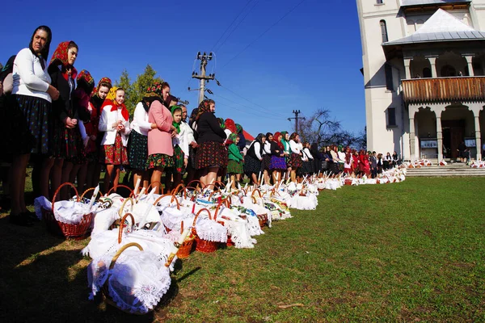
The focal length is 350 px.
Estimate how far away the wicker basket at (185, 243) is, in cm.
335.5
